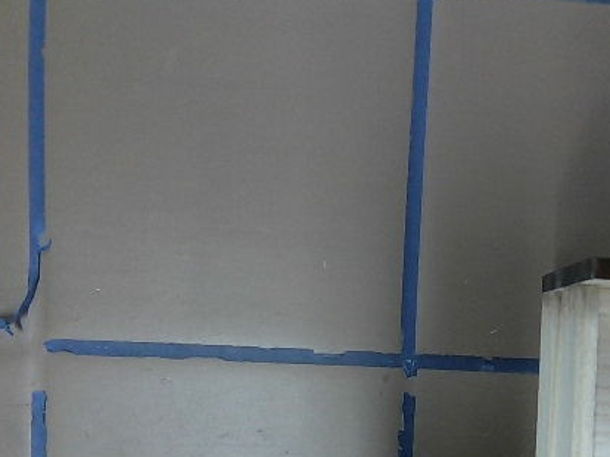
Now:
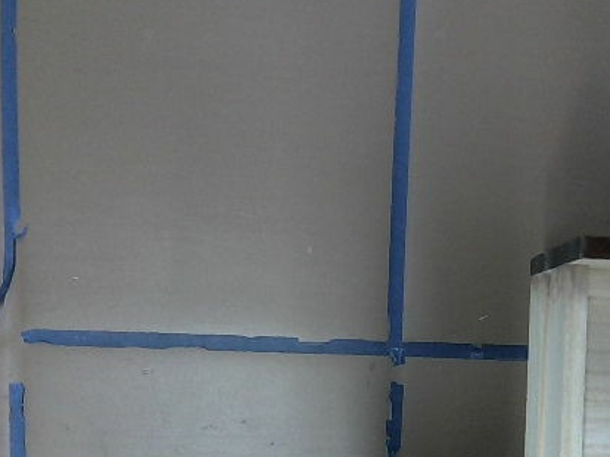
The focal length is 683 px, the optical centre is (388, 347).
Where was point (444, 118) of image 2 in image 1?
[458, 137]
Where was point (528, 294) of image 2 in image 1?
[539, 310]
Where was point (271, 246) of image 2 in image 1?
[289, 260]
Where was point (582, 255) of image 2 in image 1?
[594, 276]
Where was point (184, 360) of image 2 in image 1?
[203, 370]
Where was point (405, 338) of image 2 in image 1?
[418, 350]
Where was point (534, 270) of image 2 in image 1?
[545, 287]
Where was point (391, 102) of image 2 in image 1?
[406, 121]
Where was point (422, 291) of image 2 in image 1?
[434, 305]
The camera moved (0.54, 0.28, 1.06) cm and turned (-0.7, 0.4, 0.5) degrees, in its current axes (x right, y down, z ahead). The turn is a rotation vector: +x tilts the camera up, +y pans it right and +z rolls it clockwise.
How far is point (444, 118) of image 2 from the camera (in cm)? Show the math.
Same point in image 1: (458, 137)
Lens distortion: small
Without the rotation = (458, 137) rotated by (0.7, -0.4, -0.5) degrees = (452, 127)
Parallax in y = 127 - 118 = 9 px, too small to triangulate
Depth by eye ≈ 43.2 cm
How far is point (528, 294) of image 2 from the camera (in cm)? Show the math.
Same point in image 1: (539, 310)
Lens distortion: small
Without the rotation = (539, 310) rotated by (0.7, -0.4, -0.5) degrees = (534, 300)
Parallax in x = 534 - 528 = 6 px, too small to triangulate
Depth by eye ≈ 44.5 cm
